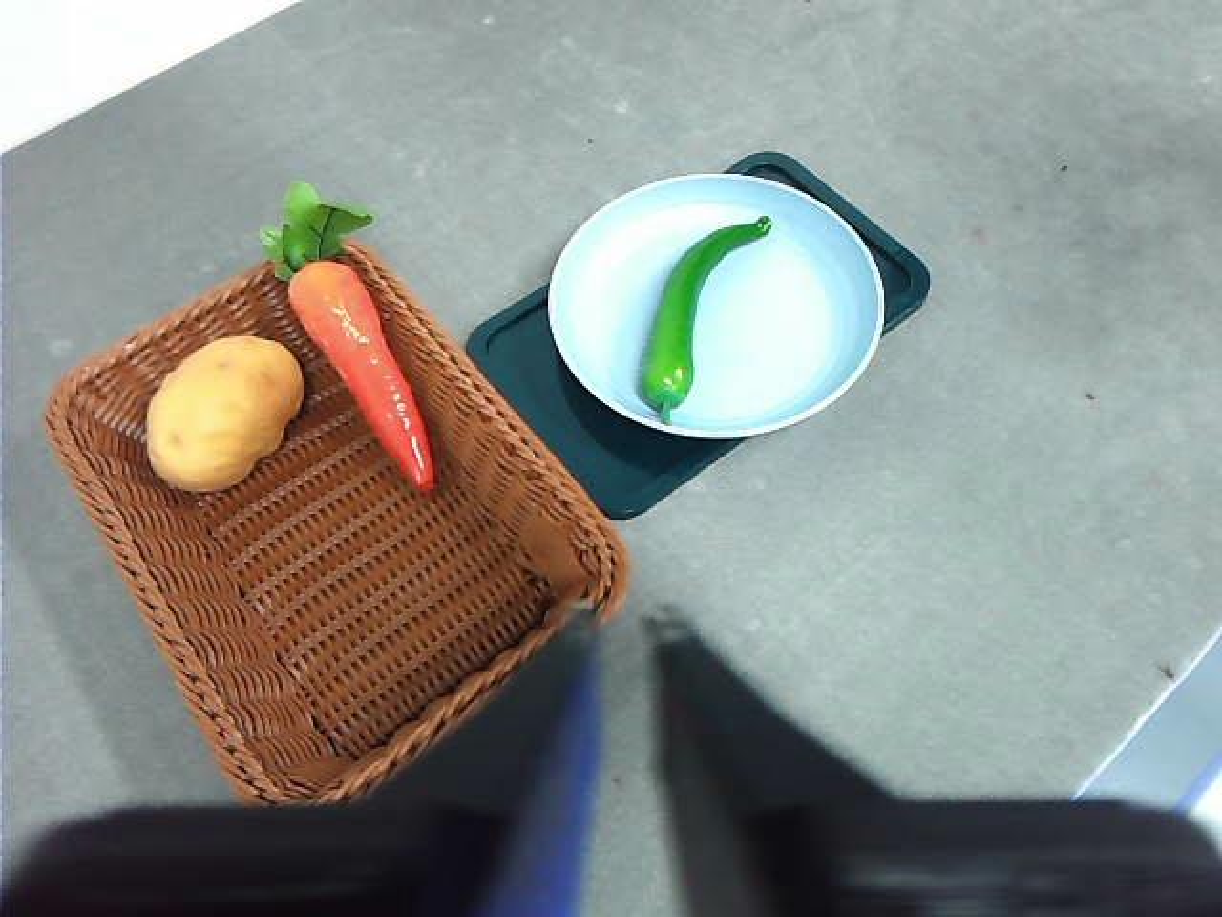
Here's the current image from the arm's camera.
<question>Consider the carrot. Is the plate @ (791, 304) to its right or its left in the image?</question>
<answer>Right</answer>
<question>Horizontal position check: is the wicker basket @ (333, 610) right or left of the plate @ (791, 304) in the image?</question>
<answer>Left</answer>
<question>For moving the wicker basket @ (333, 610) to the plate @ (791, 304), state the direction in the image: up or down.</question>
<answer>Up</answer>
